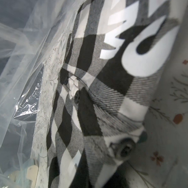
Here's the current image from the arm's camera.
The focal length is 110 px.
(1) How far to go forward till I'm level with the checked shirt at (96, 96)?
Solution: 17 mm.
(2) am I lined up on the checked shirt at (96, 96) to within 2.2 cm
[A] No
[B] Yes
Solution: [A] No
